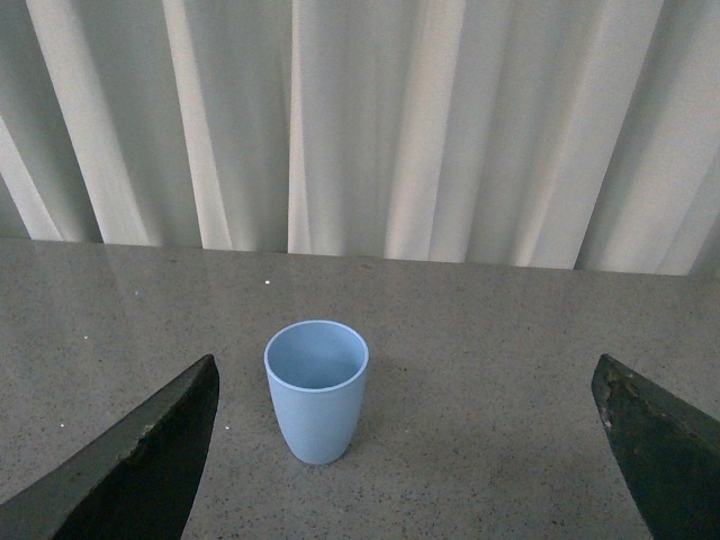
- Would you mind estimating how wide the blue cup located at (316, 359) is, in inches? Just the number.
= 2.7
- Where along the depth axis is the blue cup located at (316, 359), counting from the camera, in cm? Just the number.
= 39.5
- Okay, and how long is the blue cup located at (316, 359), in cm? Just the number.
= 11.9
